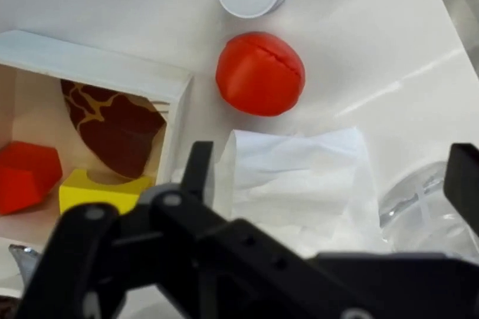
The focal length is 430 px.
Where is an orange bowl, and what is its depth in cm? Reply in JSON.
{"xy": [261, 74], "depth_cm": 26.6}
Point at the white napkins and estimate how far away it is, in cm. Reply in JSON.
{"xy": [302, 183], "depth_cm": 27.9}
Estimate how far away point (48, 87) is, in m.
0.323
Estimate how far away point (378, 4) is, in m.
0.298
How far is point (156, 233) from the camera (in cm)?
11.1
